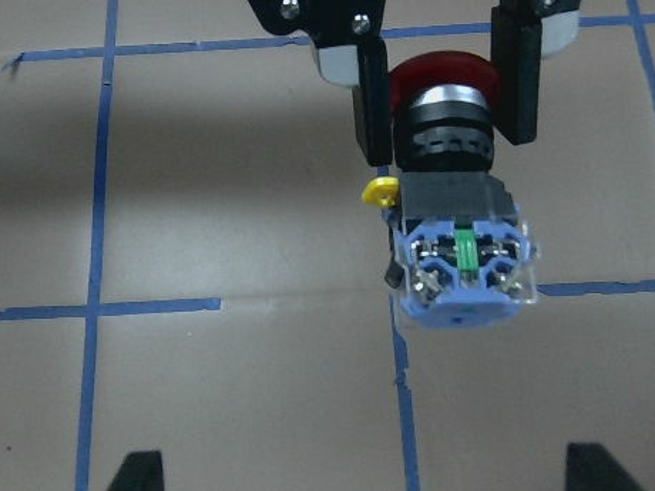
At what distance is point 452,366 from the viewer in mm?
469

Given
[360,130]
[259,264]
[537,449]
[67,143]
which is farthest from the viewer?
[67,143]

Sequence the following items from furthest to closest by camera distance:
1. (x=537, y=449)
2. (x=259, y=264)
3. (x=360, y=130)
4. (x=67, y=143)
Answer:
(x=67, y=143) → (x=259, y=264) → (x=537, y=449) → (x=360, y=130)

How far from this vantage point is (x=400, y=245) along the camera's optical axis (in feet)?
0.67

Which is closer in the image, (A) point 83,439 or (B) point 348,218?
(A) point 83,439

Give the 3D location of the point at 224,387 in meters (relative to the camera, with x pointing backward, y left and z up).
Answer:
(-0.465, 0.073, -0.100)

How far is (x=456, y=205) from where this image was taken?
0.20m

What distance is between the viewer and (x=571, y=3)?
0.18m

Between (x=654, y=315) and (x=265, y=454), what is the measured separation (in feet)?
0.96

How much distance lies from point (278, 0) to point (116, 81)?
411 mm

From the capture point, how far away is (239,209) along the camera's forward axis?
507mm

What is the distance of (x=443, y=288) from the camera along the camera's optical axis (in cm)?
19.3

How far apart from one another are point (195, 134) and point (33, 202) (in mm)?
137

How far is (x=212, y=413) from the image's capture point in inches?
18.10

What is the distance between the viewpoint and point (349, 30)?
7.23 inches

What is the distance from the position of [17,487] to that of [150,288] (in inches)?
6.27

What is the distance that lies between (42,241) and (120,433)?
0.16 meters

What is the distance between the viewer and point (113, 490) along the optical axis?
0.13 meters

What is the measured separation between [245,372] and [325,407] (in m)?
0.06

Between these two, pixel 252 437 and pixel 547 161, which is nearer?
pixel 252 437

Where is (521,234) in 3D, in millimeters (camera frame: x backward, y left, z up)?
(-197, -57, 3)

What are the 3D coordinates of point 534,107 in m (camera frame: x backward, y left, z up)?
(-0.217, -0.068, 0.045)
